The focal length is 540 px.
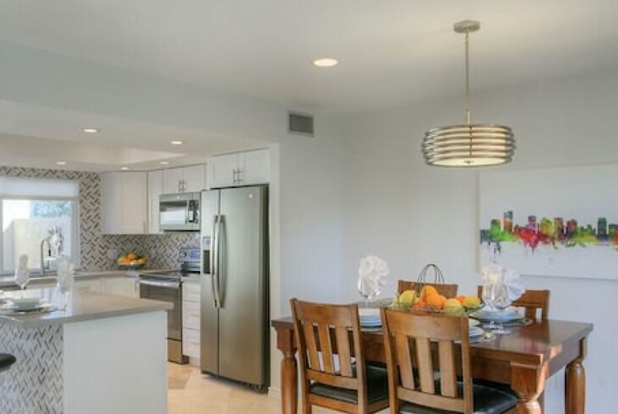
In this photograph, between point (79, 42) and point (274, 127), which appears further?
point (274, 127)

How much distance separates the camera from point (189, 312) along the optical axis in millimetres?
5492

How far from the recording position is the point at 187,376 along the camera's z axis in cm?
516

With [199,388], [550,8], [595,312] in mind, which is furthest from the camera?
[199,388]

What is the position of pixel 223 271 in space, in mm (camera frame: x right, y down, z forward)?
(-772, 586, 4862)

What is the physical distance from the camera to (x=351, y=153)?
523 cm

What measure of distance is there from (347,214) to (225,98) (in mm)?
1705

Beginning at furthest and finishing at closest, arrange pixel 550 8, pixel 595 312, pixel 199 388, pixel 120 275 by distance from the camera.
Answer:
1. pixel 120 275
2. pixel 199 388
3. pixel 595 312
4. pixel 550 8

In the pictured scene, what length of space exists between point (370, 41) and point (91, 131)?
206 cm

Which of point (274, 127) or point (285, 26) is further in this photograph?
point (274, 127)

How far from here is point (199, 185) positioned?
19.3 feet

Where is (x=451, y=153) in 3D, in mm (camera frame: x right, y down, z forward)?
(720, -271, 2847)

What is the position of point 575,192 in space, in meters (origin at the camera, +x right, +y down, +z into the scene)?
(1.86, -0.10, 3.98)

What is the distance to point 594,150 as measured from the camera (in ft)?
13.0

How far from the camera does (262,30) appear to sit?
9.61 feet

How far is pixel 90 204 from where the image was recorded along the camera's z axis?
664 centimetres

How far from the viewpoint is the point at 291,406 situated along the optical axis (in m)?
2.88

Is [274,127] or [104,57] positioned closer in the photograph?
[104,57]

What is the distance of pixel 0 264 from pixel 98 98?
360 cm

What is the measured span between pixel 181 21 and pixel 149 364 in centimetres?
219

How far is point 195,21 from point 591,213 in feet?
9.62

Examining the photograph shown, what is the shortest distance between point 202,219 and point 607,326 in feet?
11.1

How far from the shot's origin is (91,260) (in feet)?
21.8
